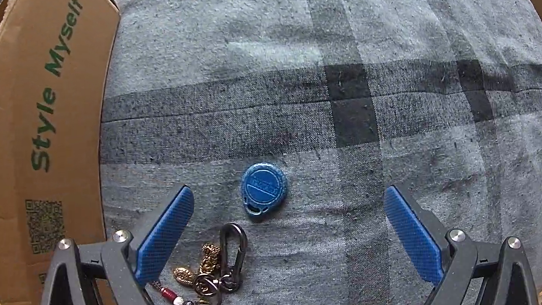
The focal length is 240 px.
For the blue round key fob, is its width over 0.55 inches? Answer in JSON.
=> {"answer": true}
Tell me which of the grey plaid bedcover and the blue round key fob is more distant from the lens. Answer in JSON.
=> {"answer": "grey plaid bedcover"}
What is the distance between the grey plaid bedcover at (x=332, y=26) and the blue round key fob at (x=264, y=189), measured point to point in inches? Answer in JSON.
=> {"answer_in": 4.9}
